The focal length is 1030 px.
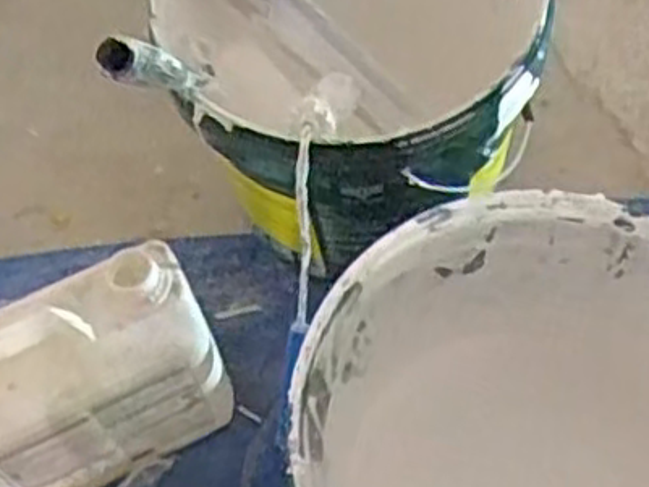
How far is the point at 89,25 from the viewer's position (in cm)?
112.2

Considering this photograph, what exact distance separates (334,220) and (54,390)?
241 mm

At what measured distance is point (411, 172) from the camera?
0.72 m

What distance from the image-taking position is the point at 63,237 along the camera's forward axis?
1020mm

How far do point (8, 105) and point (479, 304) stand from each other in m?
0.56

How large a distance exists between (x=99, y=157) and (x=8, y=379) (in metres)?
0.37

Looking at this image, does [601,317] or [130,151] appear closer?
[601,317]

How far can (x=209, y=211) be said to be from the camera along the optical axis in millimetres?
1031

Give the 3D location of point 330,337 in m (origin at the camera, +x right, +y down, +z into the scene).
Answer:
(0.004, 0.061, 0.672)

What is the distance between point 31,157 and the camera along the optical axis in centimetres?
105.1

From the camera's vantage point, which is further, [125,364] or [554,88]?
[554,88]

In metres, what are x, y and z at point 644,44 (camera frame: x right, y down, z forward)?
(0.344, -0.213, 1.084)

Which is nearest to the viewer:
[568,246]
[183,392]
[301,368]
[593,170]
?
[301,368]

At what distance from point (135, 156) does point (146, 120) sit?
0.04 m

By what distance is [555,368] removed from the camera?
0.82 m

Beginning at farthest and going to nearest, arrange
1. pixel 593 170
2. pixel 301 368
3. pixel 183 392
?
pixel 593 170 → pixel 183 392 → pixel 301 368

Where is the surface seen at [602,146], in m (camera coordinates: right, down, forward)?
(0.280, -0.098, 1.025)

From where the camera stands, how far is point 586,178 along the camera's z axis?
1022 millimetres

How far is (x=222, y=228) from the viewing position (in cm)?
103.0

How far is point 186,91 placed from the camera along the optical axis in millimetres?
695

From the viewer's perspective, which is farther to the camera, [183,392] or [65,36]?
[65,36]

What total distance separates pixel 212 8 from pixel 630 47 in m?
0.50

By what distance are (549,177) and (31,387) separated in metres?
0.54
